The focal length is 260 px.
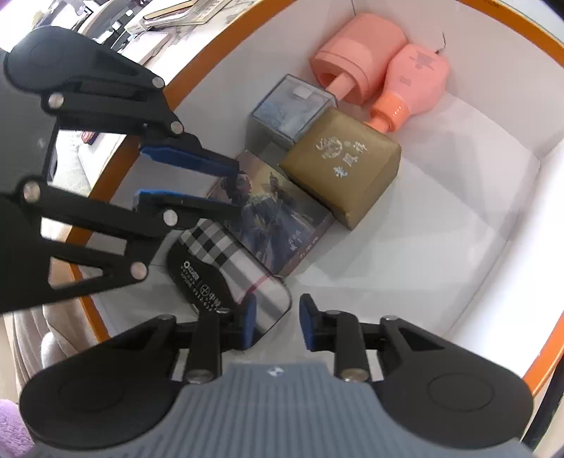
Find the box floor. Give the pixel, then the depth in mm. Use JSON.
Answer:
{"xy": [440, 217], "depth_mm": 146}

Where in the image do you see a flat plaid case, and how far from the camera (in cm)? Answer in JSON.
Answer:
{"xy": [225, 264], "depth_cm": 16.2}

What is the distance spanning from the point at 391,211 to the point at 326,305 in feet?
0.238

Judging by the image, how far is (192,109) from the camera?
127 mm

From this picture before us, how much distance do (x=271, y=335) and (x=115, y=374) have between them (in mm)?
128

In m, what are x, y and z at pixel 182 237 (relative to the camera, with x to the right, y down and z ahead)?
(-0.067, 0.001, 0.176)

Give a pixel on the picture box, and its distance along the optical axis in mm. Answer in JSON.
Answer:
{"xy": [278, 215], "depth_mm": 156}

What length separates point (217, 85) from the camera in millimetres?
127

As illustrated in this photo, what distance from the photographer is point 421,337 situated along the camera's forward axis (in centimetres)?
7.2

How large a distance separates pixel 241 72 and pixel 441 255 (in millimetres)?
163

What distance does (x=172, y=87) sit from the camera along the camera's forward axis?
0.357 ft

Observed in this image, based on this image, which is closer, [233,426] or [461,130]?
[233,426]

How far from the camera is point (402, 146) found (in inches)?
6.34

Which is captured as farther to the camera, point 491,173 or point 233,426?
point 491,173

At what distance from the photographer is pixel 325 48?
0.472 feet

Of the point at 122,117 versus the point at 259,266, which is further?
the point at 259,266

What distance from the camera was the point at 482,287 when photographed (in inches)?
5.01

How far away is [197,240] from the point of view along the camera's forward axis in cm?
17.2

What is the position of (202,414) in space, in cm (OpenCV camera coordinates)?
(-1.4, 3.4, 4.1)

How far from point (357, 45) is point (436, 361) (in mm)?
176
